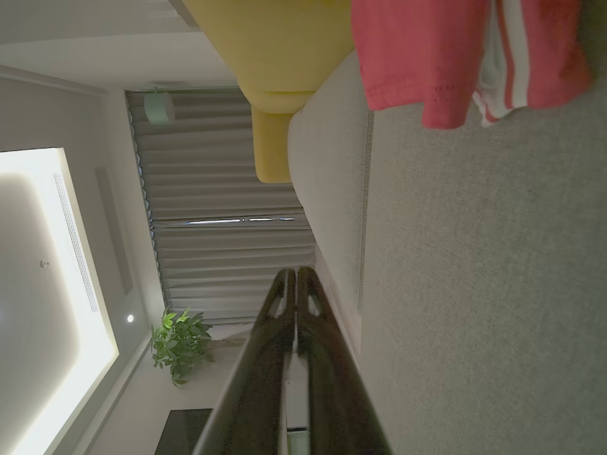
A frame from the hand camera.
What is the distance between the camera and point [184, 330]?
[A] 31.9 feet [B] 18.6 feet [C] 10.9 feet [D] 54.6 feet
C
I'm trying to tell which is farther from the camera, point [44, 411] or point [237, 286].
[A] point [237, 286] [B] point [44, 411]
A
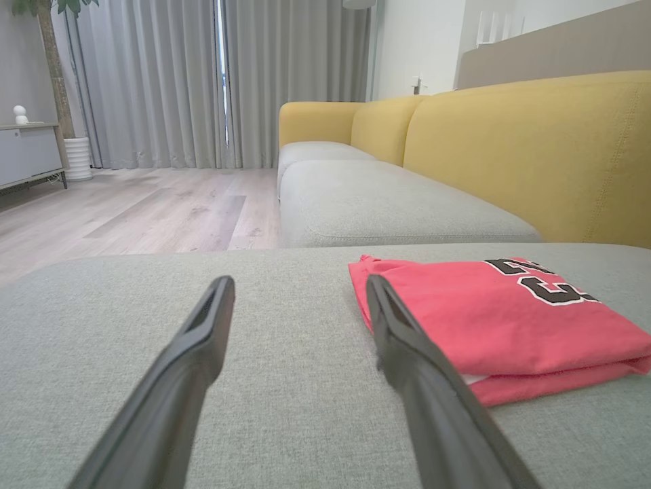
What is the distance between the camera and point [409, 225]?
[A] 0.6 feet [B] 2.4 feet [C] 1.2 feet [D] 4.7 feet
B
I'm trying to tell which is farther from the camera, point [504, 221] or point [87, 119].
[A] point [504, 221] [B] point [87, 119]
B
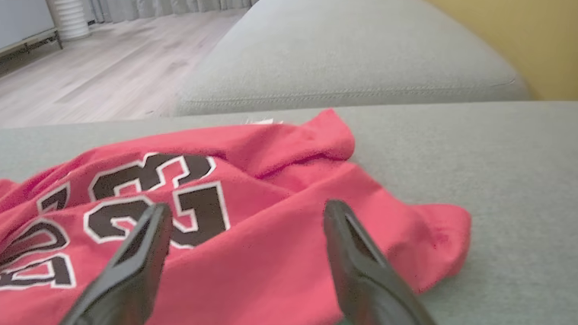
What is the distance between the camera and point [97, 129]?
[A] 0.7 feet [B] 2.6 feet [C] 1.3 feet
C
I'm trying to tell which is farther from the camera, point [324, 278] or point [93, 3].
[A] point [324, 278] [B] point [93, 3]
B
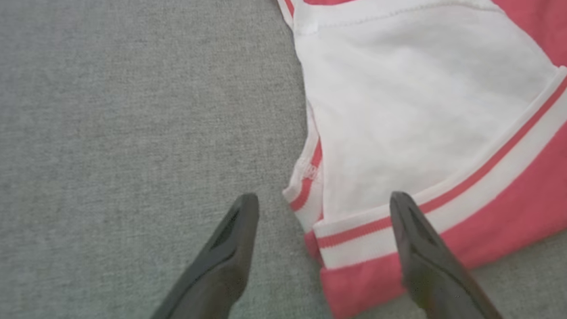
What is the distance between the camera and point [66, 43]?
[A] 0.5 feet [B] 1.1 feet
A
I'm trying to tell which is farther from the camera, point [286, 203] or point [266, 82].
[A] point [286, 203] [B] point [266, 82]
B
